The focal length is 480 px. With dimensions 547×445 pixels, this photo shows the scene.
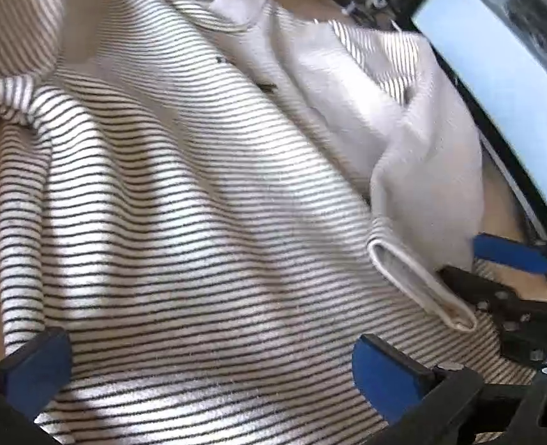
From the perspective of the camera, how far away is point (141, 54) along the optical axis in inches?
9.58

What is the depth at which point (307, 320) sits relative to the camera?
7.83 inches

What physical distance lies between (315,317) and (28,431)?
148 mm

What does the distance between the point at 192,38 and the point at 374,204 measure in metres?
0.141

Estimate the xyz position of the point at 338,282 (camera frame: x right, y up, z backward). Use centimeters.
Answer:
(3.1, -2.8, -22.2)

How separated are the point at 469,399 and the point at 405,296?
0.515 ft

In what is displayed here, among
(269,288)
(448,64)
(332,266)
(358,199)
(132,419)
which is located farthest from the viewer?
(448,64)

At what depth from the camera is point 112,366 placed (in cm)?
14.4

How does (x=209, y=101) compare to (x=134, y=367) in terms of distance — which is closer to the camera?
(x=134, y=367)

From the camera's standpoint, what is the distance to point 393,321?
0.222 m

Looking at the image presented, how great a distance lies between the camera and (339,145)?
28.1 centimetres

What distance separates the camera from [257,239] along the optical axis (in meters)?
0.212

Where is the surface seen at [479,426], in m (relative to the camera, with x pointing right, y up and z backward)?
(0.044, -0.042, -0.086)

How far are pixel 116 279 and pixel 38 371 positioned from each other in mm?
57

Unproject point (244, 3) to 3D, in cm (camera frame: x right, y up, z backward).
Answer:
(-1.7, 15.1, -30.8)

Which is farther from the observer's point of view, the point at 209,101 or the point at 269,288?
the point at 209,101

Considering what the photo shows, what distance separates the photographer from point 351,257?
23.6 centimetres

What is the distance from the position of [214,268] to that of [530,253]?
0.700 feet

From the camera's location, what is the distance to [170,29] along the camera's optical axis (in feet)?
0.861

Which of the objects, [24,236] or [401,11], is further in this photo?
[401,11]

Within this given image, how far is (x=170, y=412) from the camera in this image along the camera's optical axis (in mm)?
140

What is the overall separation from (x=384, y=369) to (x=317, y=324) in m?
0.076

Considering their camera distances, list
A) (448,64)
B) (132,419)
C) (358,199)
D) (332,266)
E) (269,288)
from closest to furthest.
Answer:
1. (132,419)
2. (269,288)
3. (332,266)
4. (358,199)
5. (448,64)
